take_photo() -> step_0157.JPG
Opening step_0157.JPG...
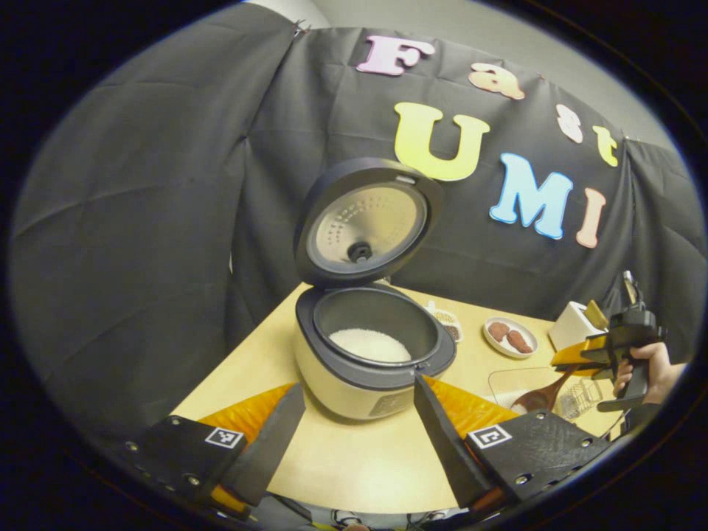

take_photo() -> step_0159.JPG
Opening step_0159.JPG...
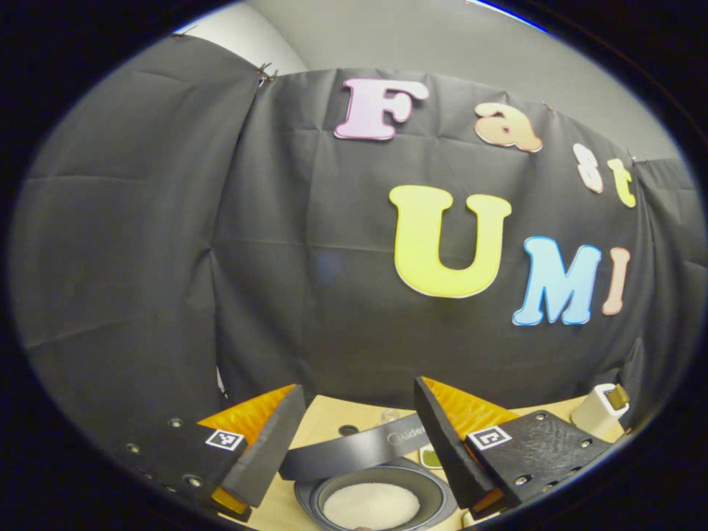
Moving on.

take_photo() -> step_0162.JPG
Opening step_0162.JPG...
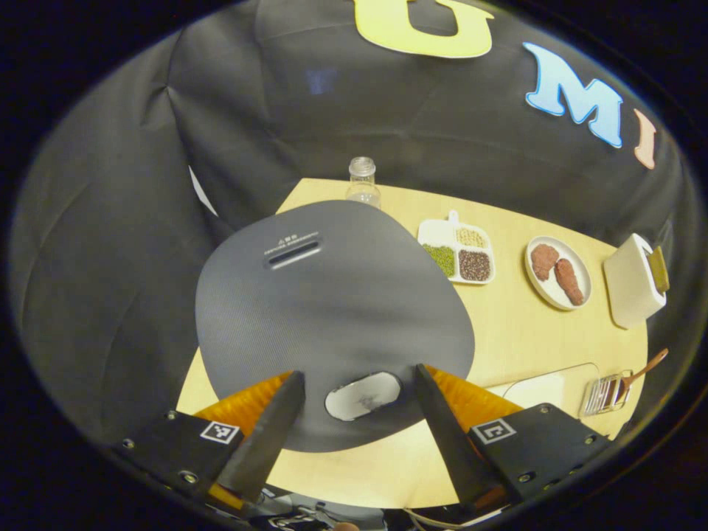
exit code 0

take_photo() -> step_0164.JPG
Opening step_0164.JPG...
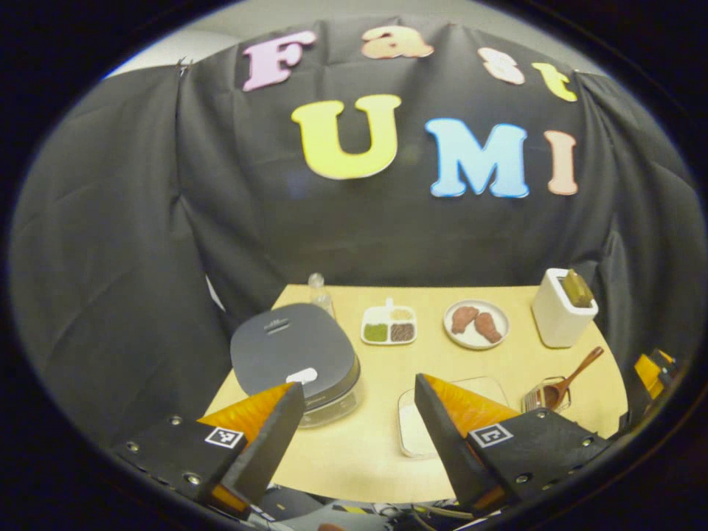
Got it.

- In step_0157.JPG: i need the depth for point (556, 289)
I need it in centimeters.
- 81.4 cm.
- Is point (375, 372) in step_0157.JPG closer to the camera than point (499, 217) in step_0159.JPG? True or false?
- True.
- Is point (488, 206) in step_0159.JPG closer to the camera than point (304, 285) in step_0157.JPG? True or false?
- True.
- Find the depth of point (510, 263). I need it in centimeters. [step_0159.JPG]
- 58.6 cm.
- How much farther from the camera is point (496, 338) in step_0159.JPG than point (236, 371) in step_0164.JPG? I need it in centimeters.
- 22.9 cm.
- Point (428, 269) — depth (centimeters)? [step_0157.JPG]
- 89.0 cm.
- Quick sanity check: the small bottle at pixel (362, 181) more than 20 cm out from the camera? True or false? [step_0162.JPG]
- True.
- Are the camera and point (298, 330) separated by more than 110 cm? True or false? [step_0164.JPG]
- False.
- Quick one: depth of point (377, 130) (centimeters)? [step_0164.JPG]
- 63.2 cm.
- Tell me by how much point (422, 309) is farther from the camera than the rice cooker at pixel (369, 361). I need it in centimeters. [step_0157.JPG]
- 14.4 cm.
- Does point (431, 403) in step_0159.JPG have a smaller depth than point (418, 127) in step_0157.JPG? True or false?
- True.
